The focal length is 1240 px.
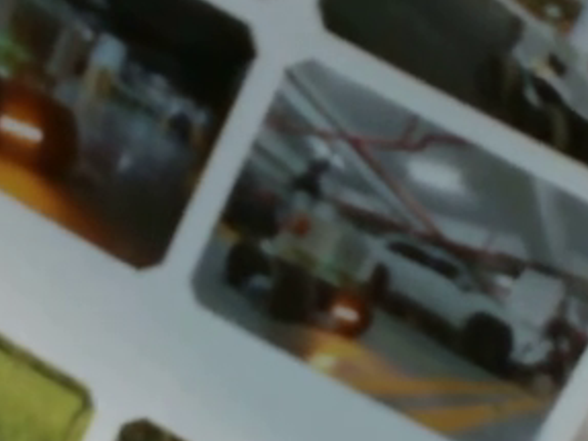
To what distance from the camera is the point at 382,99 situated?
0.403 feet

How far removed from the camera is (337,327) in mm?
126

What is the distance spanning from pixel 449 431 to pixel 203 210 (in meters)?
0.034

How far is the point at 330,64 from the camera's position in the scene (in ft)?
0.408

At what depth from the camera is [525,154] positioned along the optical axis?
0.391 ft

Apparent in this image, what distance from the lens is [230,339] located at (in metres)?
0.129

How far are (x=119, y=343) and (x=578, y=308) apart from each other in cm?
4.8

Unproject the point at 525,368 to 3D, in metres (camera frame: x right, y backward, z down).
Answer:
(0.023, -0.121, 0.015)

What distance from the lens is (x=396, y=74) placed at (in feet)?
0.401

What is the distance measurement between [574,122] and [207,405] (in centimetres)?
4.8

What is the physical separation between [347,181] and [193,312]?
0.022 meters

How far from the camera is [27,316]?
13.7 cm

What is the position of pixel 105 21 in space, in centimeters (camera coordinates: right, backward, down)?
(-1.9, -13.3, -2.0)

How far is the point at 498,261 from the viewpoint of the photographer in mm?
121

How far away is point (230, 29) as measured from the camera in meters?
0.127

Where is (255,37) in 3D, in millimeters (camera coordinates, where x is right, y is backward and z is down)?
(-4, -127, -18)
